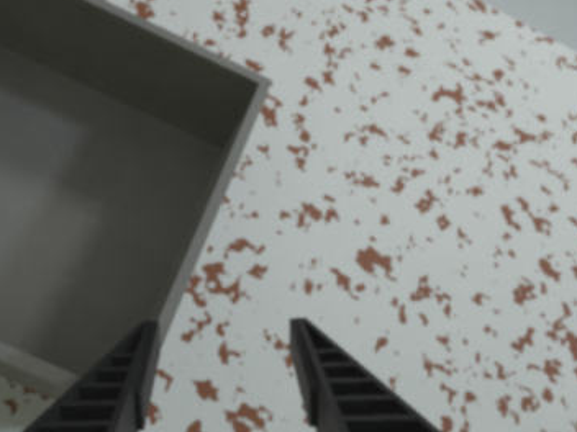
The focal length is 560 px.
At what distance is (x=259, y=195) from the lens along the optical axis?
0.277 meters

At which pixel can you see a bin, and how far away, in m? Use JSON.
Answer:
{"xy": [33, 161], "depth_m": 0.238}

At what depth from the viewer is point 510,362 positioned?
0.293 metres

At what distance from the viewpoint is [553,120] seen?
374 mm

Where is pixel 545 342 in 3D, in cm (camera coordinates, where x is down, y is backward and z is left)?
(6.3, -30.5, -12.7)

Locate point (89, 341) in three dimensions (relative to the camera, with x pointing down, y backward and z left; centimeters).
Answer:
(5.0, -21.9, 8.1)

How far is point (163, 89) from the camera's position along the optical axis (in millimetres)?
247

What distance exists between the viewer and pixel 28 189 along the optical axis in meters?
0.232

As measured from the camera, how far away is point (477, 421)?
0.274 metres

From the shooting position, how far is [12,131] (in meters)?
0.239

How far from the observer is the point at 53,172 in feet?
0.785
